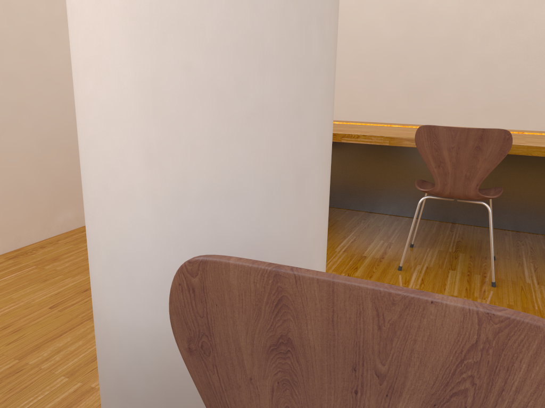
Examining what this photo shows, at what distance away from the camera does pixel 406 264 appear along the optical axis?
2321mm

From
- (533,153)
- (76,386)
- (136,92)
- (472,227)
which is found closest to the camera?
(136,92)

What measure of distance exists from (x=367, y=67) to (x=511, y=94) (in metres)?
1.36

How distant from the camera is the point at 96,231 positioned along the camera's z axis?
0.72 metres

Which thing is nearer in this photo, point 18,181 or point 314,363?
point 314,363

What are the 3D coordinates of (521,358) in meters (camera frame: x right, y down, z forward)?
(0.20, 0.12, 0.38)

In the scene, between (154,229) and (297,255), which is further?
(297,255)

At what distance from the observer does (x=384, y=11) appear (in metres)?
4.59

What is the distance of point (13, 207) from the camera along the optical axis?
2.38 metres

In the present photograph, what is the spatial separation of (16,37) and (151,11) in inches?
82.8

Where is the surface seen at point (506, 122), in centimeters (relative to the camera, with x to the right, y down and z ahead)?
(217, -75, 437)

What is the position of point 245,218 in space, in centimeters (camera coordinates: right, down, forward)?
(-4, 2, 66)

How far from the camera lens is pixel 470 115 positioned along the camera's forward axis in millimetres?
4488

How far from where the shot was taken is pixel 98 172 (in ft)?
2.24

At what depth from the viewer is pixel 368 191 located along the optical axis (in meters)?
3.21

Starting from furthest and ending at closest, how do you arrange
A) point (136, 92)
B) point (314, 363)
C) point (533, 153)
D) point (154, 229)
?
point (533, 153), point (154, 229), point (136, 92), point (314, 363)

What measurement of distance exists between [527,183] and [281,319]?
2.78 meters

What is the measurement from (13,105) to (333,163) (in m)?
1.95

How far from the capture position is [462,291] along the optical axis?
2.04m

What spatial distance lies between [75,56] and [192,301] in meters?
0.41

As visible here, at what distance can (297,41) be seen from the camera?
64 cm

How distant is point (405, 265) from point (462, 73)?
9.35 feet

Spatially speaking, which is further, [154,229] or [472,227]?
[472,227]
